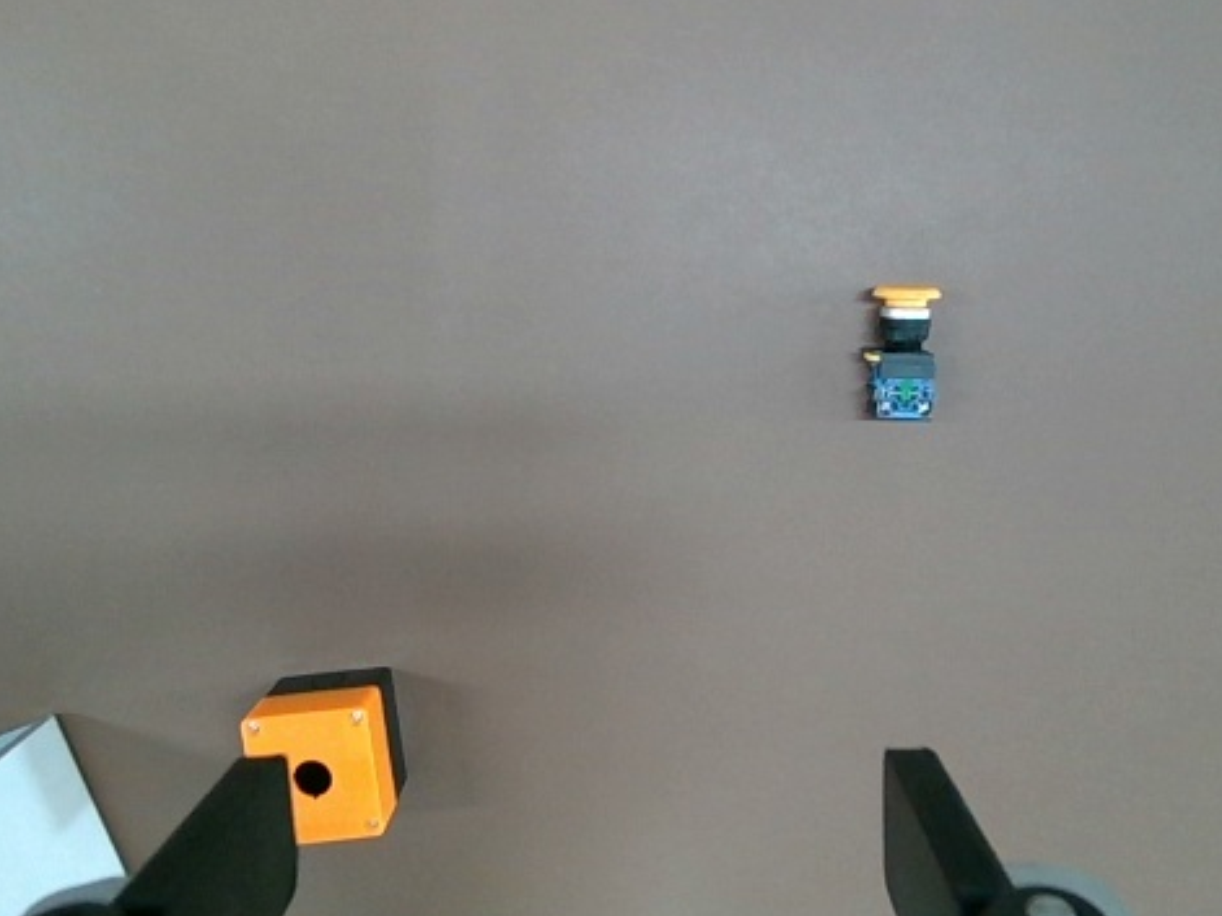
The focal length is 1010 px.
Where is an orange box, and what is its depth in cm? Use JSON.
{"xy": [333, 725], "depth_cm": 56.2}
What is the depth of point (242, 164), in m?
0.583
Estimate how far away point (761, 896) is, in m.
0.642
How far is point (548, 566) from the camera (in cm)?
61.4
